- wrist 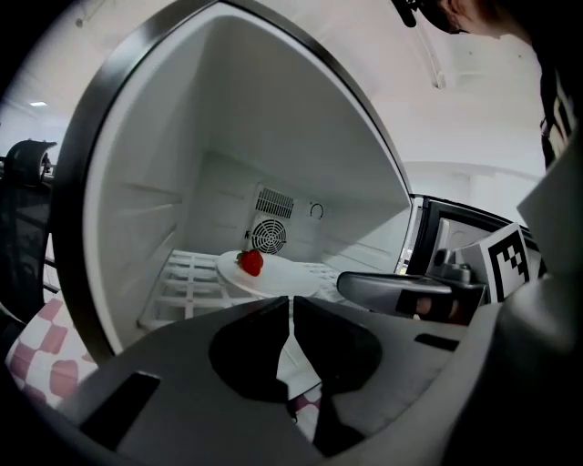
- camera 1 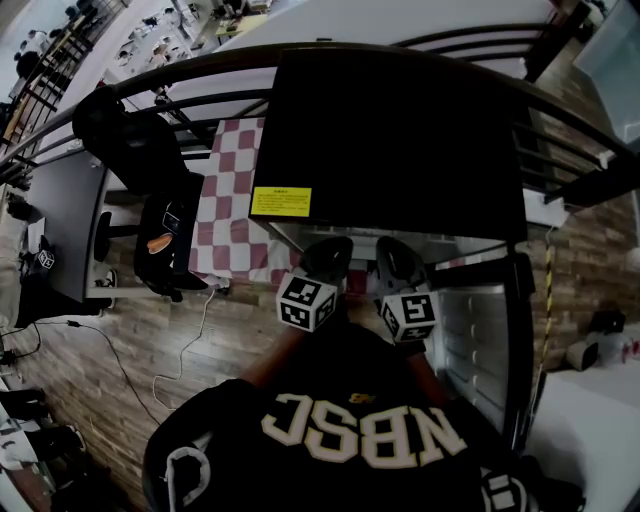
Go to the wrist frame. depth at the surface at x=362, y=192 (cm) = 23.9
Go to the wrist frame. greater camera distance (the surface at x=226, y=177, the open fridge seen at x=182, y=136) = surface at x=226, y=177
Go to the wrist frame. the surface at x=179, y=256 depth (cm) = 16.5
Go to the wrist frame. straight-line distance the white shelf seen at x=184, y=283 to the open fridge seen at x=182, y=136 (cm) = 14.2
